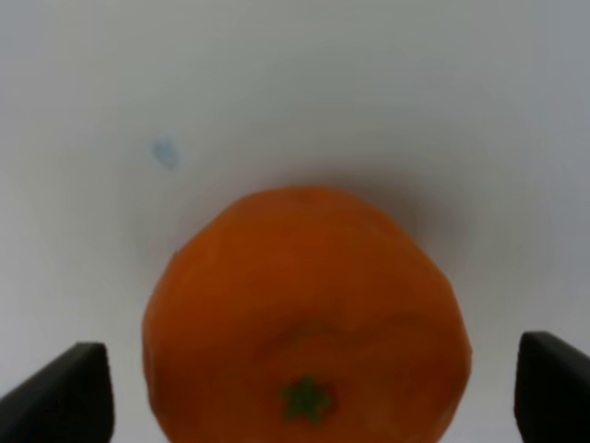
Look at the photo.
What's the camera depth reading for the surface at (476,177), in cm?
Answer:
15.4 cm
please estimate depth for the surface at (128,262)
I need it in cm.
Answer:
15.5 cm
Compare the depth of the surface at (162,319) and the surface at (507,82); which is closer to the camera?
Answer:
the surface at (162,319)
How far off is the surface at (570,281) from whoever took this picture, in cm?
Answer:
16.3 cm
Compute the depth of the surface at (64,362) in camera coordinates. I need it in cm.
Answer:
10.5 cm
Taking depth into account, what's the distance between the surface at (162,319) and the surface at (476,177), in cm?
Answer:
9.3 cm
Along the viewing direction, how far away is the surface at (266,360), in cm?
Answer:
10.6 cm
